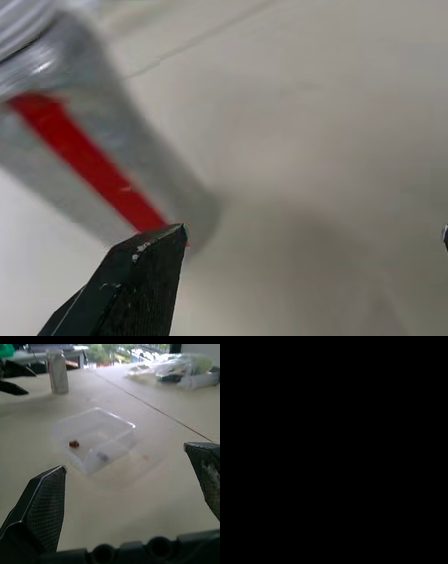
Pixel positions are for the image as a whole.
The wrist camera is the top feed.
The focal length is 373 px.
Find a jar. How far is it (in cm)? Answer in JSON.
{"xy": [75, 143], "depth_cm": 10.3}
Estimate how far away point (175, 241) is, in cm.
9.2
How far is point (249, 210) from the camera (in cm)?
16.3
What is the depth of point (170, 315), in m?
0.083
